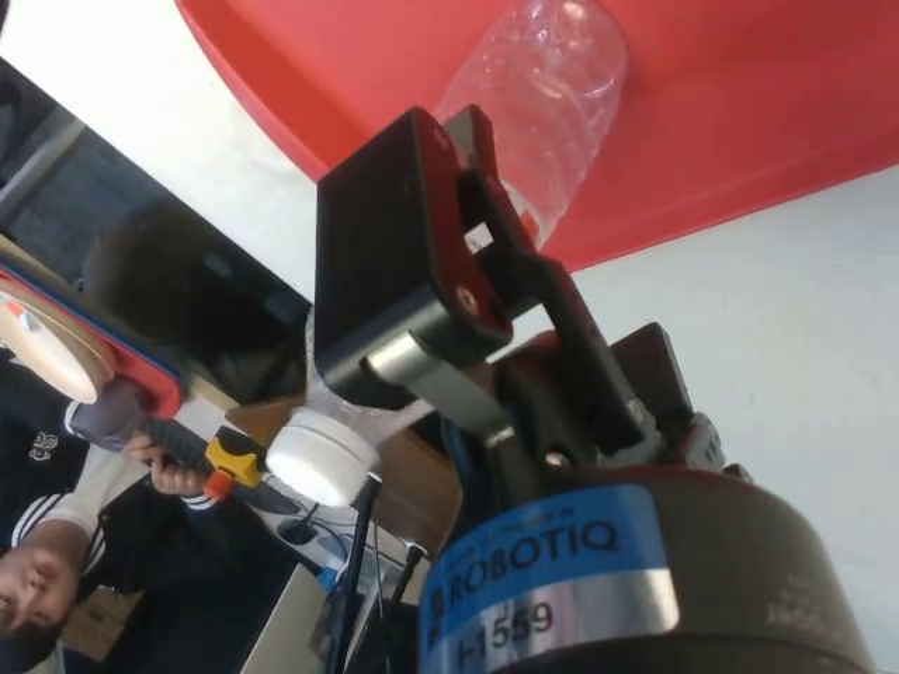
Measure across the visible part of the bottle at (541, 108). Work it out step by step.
Real size ≈ 6.4 cm
Endpoints: (466, 60), (600, 146)
Size in pixels = sqrt((600 - 466)^2 + (146 - 60)^2) = 159 px
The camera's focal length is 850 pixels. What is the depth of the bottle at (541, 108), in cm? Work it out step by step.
Depth = focal length * real size / size in pixels = 850 * 6.4 / 159 = 34.2 cm
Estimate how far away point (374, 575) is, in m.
1.54
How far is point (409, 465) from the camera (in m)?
1.05
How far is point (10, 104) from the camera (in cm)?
134.8
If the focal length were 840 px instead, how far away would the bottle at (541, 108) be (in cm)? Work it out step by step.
Depth = focal length * real size / size in pixels = 840 * 6.4 / 159 = 33.8 cm
